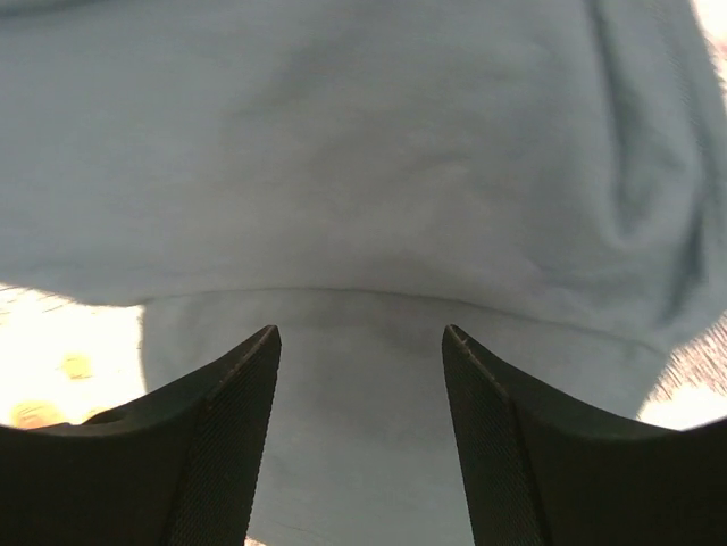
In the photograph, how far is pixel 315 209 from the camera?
0.175 metres

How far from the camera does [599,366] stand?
17.7 cm

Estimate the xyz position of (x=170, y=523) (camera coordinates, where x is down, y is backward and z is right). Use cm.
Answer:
(3.8, -6.9, -3.0)

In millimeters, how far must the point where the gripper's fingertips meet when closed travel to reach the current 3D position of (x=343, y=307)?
39

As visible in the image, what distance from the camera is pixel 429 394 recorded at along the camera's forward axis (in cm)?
19.2

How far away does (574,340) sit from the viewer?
6.87 inches

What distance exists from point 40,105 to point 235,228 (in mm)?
94

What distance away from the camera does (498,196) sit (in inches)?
6.40

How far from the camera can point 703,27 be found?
137 millimetres

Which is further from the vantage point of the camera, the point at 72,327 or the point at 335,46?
the point at 72,327

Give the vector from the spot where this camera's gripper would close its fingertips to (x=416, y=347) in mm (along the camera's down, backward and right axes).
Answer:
(10, -37, 23)

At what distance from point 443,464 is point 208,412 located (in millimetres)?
148

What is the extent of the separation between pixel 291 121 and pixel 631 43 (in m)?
0.116

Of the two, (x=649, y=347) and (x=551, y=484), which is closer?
(x=551, y=484)

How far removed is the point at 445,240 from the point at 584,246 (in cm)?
5.0

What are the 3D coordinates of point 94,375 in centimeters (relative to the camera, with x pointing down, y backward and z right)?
(4.9, -22.0, -13.4)

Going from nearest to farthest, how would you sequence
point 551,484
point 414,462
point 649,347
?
point 551,484, point 649,347, point 414,462

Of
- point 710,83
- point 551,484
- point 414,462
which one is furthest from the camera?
point 414,462

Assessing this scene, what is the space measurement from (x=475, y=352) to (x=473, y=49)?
0.102 m

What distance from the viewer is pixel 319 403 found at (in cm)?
20.3

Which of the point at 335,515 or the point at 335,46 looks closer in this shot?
the point at 335,46

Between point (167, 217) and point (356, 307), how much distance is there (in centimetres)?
8.7

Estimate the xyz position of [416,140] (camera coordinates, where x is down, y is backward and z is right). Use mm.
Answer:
(-50, -161, 19)

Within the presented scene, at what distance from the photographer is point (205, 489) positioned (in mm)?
82

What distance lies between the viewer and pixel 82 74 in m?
0.173

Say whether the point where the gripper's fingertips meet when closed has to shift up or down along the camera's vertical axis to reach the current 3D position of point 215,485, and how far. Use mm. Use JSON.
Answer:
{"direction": "down", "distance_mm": 22}

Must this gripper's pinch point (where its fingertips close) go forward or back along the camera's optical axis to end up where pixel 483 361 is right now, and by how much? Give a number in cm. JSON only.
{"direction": "back", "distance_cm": 4.0}
